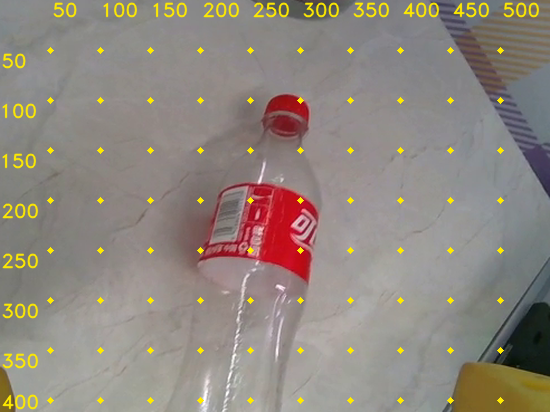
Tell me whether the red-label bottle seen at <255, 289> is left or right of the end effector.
right
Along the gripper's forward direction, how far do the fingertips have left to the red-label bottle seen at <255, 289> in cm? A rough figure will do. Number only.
12
